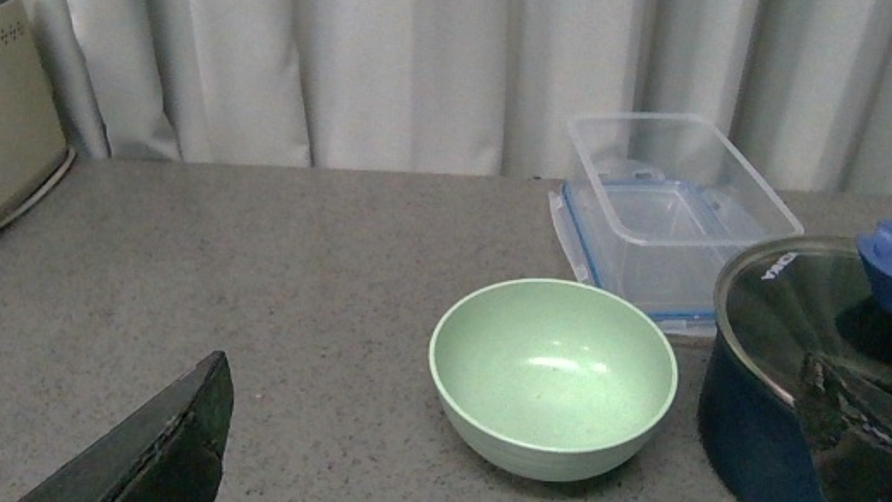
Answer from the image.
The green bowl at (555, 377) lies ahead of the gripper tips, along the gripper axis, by 9.7 in.
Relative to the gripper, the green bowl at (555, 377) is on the right.
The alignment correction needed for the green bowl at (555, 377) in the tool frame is 2.4 in right and 9.2 in down.
